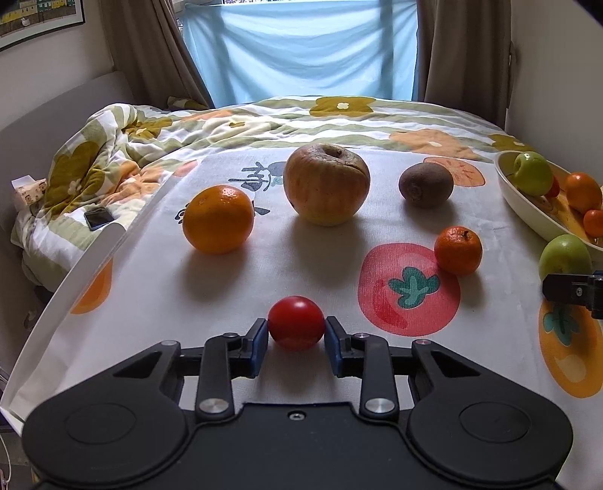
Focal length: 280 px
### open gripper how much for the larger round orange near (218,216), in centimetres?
5.7cm

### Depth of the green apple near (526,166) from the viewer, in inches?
9.1in

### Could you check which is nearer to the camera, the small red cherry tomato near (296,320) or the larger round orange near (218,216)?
the small red cherry tomato

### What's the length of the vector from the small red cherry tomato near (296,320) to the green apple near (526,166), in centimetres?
31.4cm

